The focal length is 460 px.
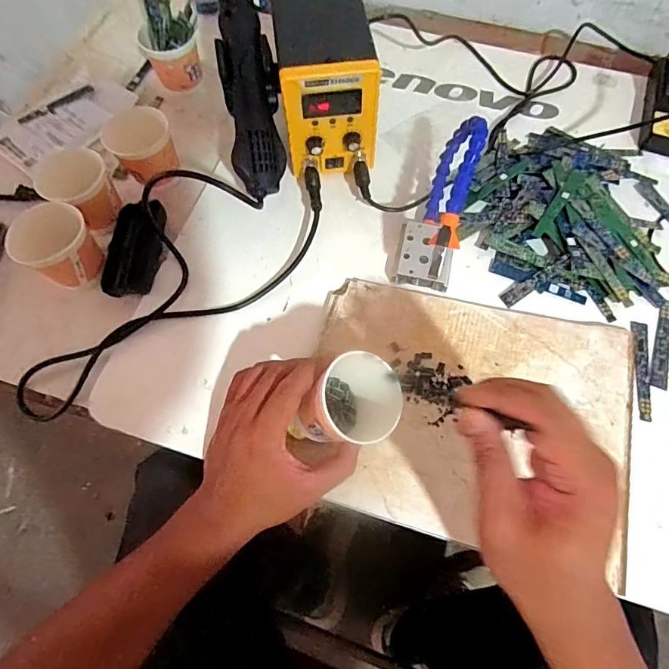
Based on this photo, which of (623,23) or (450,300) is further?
(623,23)

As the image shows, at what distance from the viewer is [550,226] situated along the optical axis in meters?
0.475

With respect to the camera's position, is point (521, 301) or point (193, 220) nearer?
point (521, 301)

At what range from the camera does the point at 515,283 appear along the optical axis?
1.550 ft

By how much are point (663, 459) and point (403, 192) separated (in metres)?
0.369

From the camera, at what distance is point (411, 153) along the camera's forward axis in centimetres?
54.7

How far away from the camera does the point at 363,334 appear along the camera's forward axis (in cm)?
44.6

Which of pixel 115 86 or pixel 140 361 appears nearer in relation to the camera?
pixel 140 361

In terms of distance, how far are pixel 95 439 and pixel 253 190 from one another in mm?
956

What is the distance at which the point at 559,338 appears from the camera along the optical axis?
44.4cm

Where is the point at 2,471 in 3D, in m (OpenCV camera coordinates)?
(-0.748, 0.307, 1.077)

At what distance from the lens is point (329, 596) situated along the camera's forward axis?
0.890m

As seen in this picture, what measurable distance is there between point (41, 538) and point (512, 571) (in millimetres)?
1204

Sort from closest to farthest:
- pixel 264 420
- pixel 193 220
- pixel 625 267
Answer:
pixel 264 420 < pixel 625 267 < pixel 193 220

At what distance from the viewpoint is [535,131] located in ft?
1.826

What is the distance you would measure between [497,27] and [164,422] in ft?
2.358

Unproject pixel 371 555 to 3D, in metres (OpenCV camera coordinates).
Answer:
(0.075, 0.438, 0.933)

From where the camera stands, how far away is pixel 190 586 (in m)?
0.358

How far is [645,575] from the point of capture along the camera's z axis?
14.43 inches

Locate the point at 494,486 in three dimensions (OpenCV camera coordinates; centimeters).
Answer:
(9.0, 8.5, 25.8)

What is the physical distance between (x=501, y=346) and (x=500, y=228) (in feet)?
0.450

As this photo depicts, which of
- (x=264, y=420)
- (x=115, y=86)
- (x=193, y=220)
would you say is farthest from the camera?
(x=115, y=86)

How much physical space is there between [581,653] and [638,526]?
182 mm
